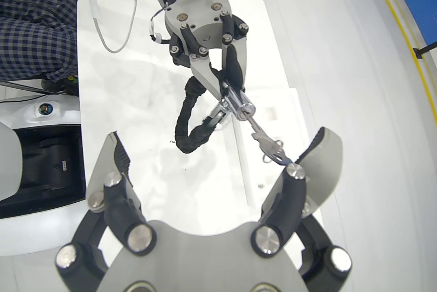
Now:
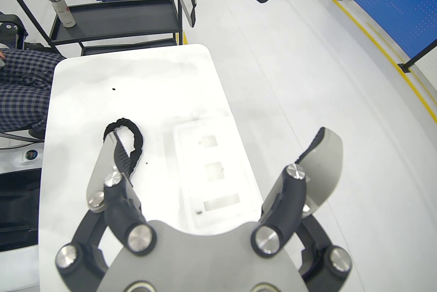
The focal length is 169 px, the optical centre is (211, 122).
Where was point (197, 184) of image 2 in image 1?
[258, 158]
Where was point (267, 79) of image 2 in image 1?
[291, 44]
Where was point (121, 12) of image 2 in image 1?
out of view
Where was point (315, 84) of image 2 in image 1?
[336, 57]
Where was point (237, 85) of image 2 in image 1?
hidden
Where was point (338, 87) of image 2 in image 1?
[357, 63]
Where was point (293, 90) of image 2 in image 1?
[314, 60]
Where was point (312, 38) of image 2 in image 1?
[340, 4]
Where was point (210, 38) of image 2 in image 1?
out of view
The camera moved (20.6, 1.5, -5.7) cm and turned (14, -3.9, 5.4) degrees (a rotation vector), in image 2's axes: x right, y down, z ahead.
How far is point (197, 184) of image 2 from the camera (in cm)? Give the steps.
Match in image 1: (258, 158)
Lens distortion: small
Corrected for the turn = (258, 158) rotated by (-14, 3.9, -5.4) degrees = (281, 200)
Shift in x = 281 - 197 = 84 px
Pixels from centre = 281 - 211 = 70 px
Depth = (focal length * move right - pixels from centre * move ahead) / shift = (169 * 20.6 - 70 * (-5.7)) / 84 = (3481.4 - (-399)) / 84 = 3880.4 / 84 = 46.2 cm
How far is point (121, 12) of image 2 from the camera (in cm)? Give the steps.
Match in image 1: out of view, so can't triangulate
Depth by eye ≈ 110.5 cm
